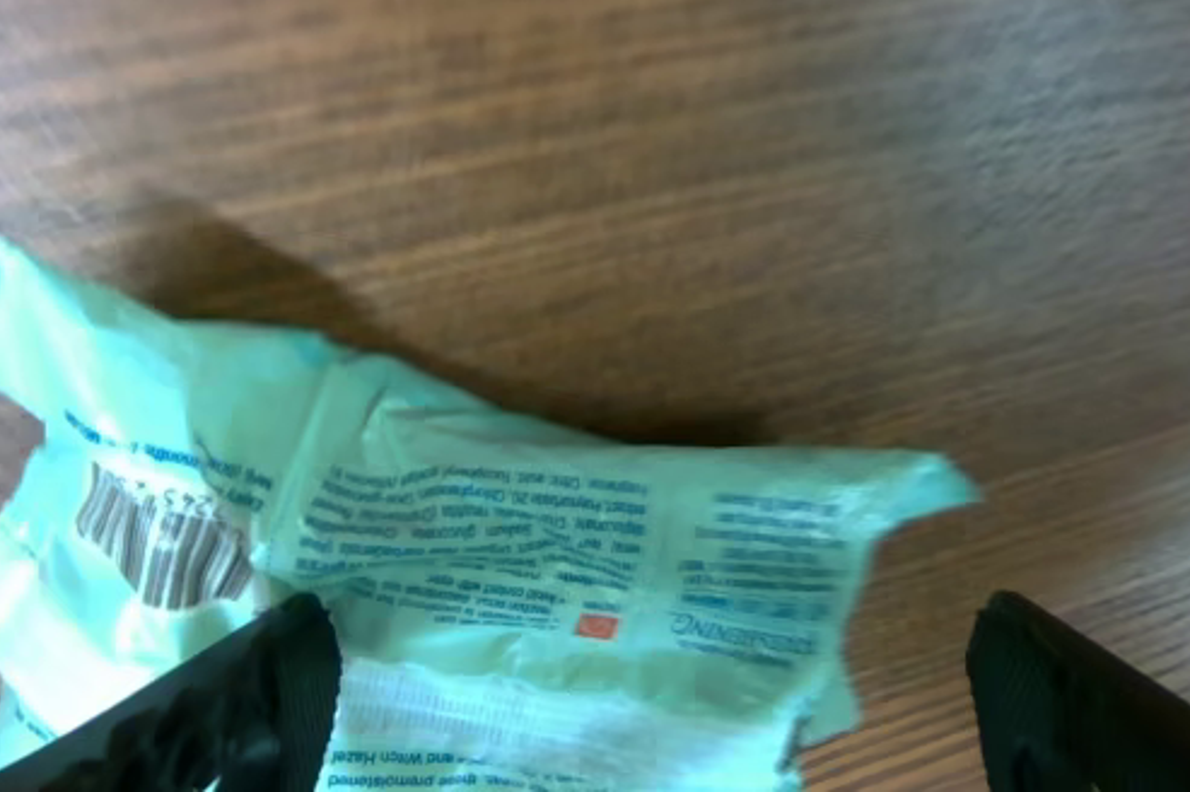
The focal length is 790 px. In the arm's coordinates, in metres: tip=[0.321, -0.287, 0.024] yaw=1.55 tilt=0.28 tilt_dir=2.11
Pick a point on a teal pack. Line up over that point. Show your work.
Teal pack: at (585, 587)
Going straight down, the gripper lands at: (634, 593)
Offset right in the picture ≈ -0.006 m
Offset up in the picture ≈ 0.001 m
Picture right, in the arm's axes = (cos(yaw), sin(yaw)) = (cos(1.55), sin(1.55)) = (0.021, 1.000)
Picture up, in the arm's axes = (-sin(yaw), cos(yaw)) = (-1.000, 0.021)
Move = offset right × picture right + offset up × picture up = -0.006 × (0.021, 1.000) + 0.001 × (-1.000, 0.021) = (-0.001, -0.006) m
Goal = tip + move = (0.321, -0.287) + (-0.001, -0.006) = (0.320, -0.293) m
Distance to move = √((-0.001)² + (-0.006)²) = 0.006 m
Lined up to begin with (within 0.02 m)? 0.006 < 0.02, so yes
